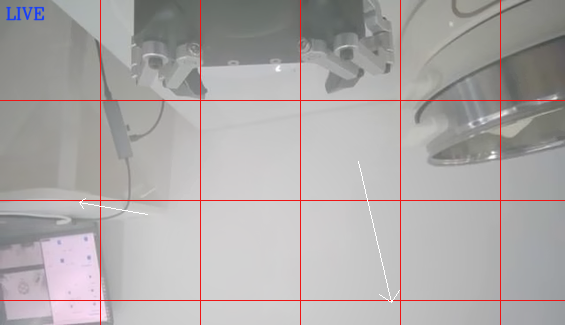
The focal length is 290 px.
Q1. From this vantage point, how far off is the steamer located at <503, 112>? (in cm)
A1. Its depth is about 32cm.

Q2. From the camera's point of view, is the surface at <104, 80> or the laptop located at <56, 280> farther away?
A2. The laptop located at <56, 280> is deeper.

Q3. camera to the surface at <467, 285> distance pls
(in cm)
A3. Its depth is about 60cm.

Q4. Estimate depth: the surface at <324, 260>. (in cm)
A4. Approximately 66cm.

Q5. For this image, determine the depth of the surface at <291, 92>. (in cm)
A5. About 65cm.

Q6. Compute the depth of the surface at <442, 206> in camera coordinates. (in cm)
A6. I'd say 65cm.

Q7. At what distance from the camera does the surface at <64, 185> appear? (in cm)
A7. Close to 57cm.

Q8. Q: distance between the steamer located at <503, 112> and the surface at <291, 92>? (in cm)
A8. Just about 41cm.

